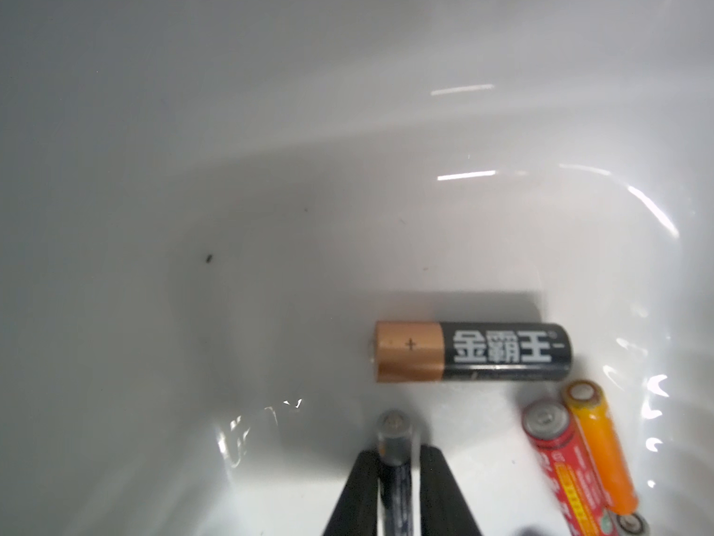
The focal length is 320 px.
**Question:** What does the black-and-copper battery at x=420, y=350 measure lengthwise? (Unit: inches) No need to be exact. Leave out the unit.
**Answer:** 2

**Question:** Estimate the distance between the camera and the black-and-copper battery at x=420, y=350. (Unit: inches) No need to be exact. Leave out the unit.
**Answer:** 3

